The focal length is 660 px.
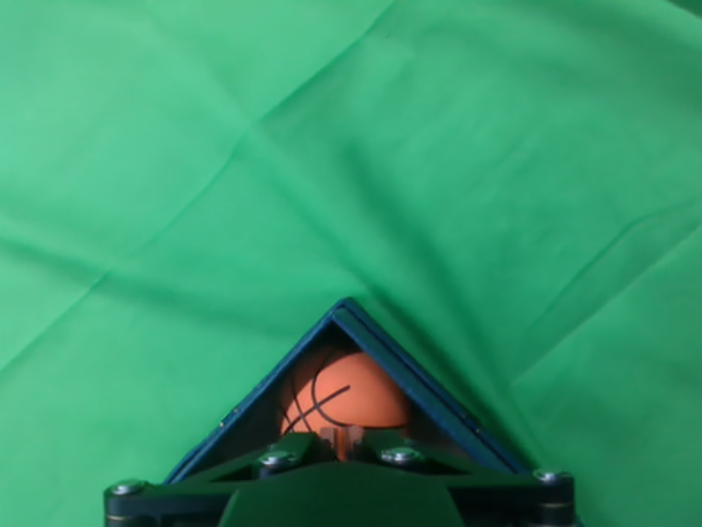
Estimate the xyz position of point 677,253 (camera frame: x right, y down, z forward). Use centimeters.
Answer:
(16.0, -0.5, 32.6)

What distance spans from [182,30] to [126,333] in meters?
0.16

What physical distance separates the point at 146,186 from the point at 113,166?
21mm

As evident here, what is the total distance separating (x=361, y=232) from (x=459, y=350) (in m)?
0.08

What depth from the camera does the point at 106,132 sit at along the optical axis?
0.35m

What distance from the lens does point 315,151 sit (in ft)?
1.12

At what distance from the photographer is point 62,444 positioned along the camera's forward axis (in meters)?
0.35

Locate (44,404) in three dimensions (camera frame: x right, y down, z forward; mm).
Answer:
(-161, 74, 349)

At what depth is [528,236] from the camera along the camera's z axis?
331mm

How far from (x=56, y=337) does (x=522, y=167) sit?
25.7 centimetres

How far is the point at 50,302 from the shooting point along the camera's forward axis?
349mm

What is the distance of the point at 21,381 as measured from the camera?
1.148ft

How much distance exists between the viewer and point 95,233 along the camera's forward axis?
34.8 cm

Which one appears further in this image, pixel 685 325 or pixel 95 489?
pixel 95 489

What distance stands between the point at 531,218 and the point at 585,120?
0.06 meters

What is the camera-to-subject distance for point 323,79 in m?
0.34

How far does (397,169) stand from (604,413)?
0.16 metres

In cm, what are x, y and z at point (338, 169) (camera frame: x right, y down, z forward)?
(-0.6, -4.9, 33.9)

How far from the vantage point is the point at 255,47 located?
13.52 inches
